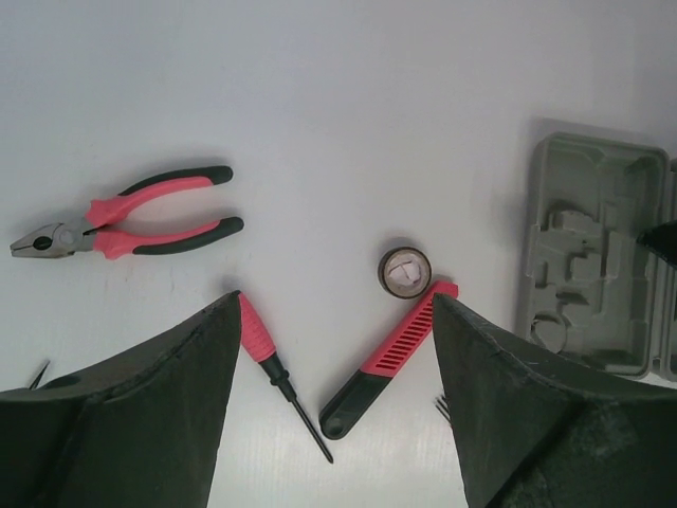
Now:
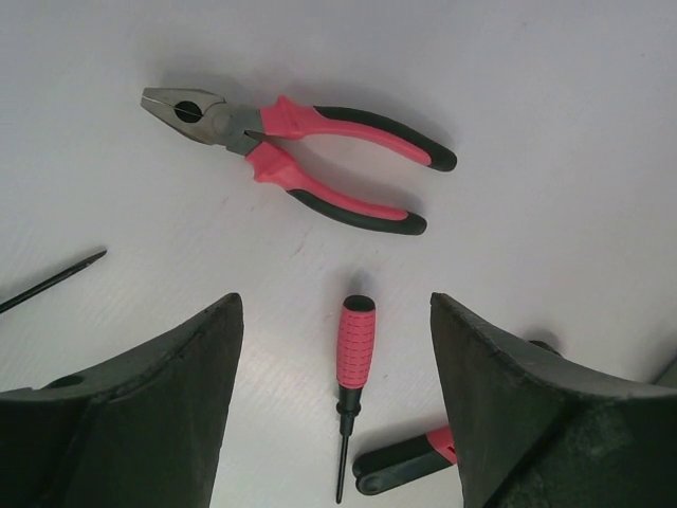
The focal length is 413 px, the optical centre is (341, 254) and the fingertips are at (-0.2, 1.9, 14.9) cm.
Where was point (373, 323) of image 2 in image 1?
[251, 305]
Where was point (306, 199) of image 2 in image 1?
[150, 251]
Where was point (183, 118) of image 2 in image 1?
[41, 248]
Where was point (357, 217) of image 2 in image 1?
[189, 241]
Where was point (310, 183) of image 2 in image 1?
[143, 239]
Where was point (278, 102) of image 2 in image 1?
[92, 204]
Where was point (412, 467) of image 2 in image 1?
[357, 395]
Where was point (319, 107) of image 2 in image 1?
[121, 192]
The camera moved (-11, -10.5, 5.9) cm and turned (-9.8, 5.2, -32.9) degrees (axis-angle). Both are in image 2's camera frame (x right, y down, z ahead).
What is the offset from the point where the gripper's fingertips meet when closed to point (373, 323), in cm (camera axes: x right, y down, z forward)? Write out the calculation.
Same point in image 1: (251, 305)
Lens distortion: small
Corrected for the turn = (251, 305) rotated by (9.8, -5.2, 32.9) degrees = (219, 169)
Parallax in x = 219 - 373 = -154 px
Pixels from centre = 219 - 341 = -122 px
Depth = (focal length * move right - pixels from centre * move ahead) / parallax = (413 * (-11) - (-122) * 5.9) / (-154) = (-4543 - (-719.8)) / (-154) = -3823.2 / (-154) = 24.8 cm
Right of the camera = (x - centre x) * depth / focal length = (373 - 341) * 24.8 / 413 = 1.9 cm
Down from the camera = (y - centre y) * depth / focal length = (323 - 254) * 24.8 / 413 = 4.1 cm
From the fingertips = (right, down, depth) - fingertips = (1.9, 4.1, 24.8) - (-0.2, 1.9, 14.9) = (2.1, 2.2, 9.9) cm
Between the fingers? no
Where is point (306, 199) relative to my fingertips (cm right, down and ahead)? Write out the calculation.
Same point in image 1: (150, 251)
Lens distortion: small
Corrected for the turn = (150, 251) rotated by (9.8, -5.2, 32.9) degrees = (152, 57)
Parallax in x = 152 - 306 = -154 px
Pixels from centre = 152 - 341 = -189 px
Depth = (focal length * move right - pixels from centre * move ahead) / parallax = (413 * (-11) - (-189) * 5.9) / (-154) = (-4543 - (-1115.1)) / (-154) = -3427.9 / (-154) = 22.3 cm
Right of the camera = (x - centre x) * depth / focal length = (306 - 341) * 22.3 / 413 = -1.9 cm
Down from the camera = (y - centre y) * depth / focal length = (199 - 254) * 22.3 / 413 = -3.0 cm
From the fingertips = (right, down, depth) - fingertips = (-1.9, -3.0, 22.3) - (-0.2, 1.9, 14.9) = (-1.7, -4.9, 7.4) cm
Between the fingers? no
